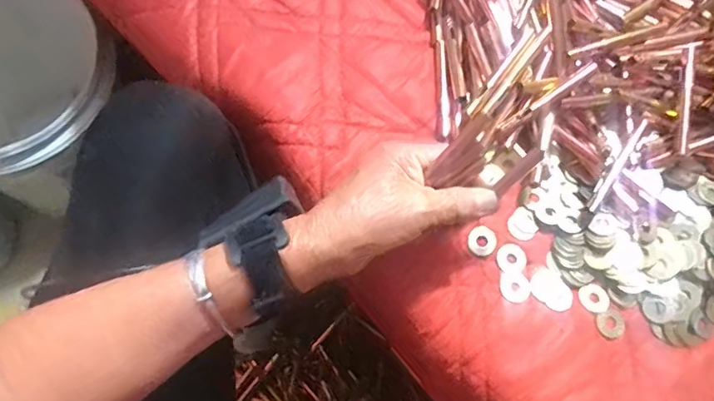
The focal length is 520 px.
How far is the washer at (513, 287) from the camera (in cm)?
38.4
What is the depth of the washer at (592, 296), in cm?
38.7
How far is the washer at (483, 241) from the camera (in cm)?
39.5
